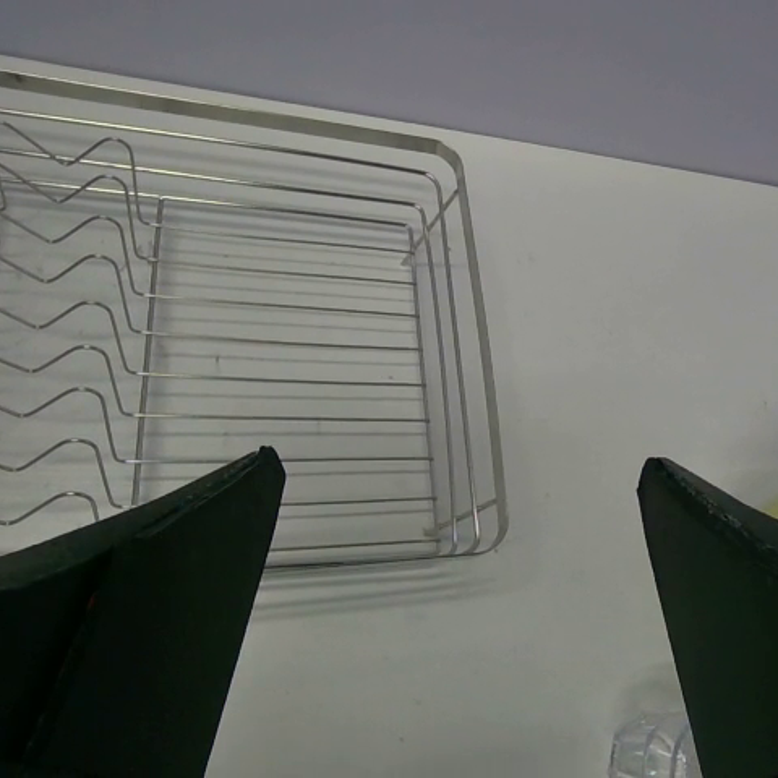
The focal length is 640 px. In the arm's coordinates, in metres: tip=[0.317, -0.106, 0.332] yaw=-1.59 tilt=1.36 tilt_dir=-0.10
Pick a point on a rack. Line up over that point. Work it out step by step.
Rack: pixel (206, 282)
Where the gripper would land: (305, 622)
Error right in the picture ≈ -0.108 m
Error up in the picture ≈ 0.239 m
Picture right, in the arm's axes = (cos(yaw), sin(yaw)) = (cos(-1.59), sin(-1.59)) = (-0.019, -1.000)
Picture up, in the arm's axes = (-sin(yaw), cos(yaw)) = (1.000, -0.019)
Move = error right * picture right + error up * picture up = -0.108 * (-0.019, -1.000) + 0.239 * (1.000, -0.019) = (0.241, 0.103) m
Goal = tip + move = (0.317, -0.106) + (0.241, 0.103) = (0.558, -0.003) m
Distance to move = sqrt(0.241^2 + 0.103^2) = 0.262 m
Lined up before the move (within 0.02 m)? 0.262 >= 0.02, so no
